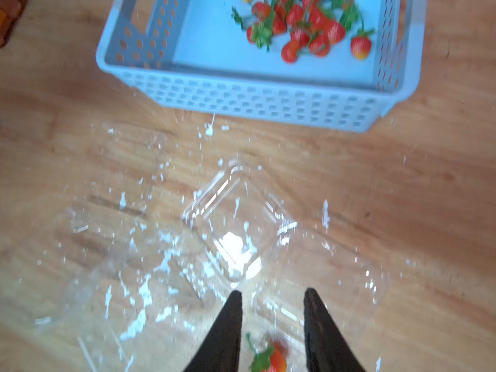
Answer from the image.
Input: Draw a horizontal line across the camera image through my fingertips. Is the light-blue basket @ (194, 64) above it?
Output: Yes.
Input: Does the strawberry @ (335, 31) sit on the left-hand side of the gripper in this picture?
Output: no
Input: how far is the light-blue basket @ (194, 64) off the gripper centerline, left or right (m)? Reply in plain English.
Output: The horizontal offset in the image from the tool tip to the light-blue basket @ (194, 64) is 0.113 meters to the left.
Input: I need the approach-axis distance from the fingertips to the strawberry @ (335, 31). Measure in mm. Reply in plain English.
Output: Along the gripper's pointing direction, the strawberry @ (335, 31) lies ahead of the fingertips by 244 millimeters.
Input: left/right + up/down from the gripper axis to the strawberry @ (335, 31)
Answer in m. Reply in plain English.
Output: The sideways and vertical offset from the gripper's axis to the strawberry @ (335, 31) is 0.071 meters to the right and 0.128 meters up.
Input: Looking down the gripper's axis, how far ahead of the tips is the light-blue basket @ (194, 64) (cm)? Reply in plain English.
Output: The approach-axis offset between the TCP and the light-blue basket @ (194, 64) is 25.9 centimeters.
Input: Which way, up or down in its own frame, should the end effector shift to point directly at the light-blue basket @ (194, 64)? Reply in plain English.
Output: To aim directly at the light-blue basket @ (194, 64), the end effector must shift, in its own frame, up.
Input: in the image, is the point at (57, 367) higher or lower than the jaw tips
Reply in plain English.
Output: The point at (57, 367) is lower in the image.
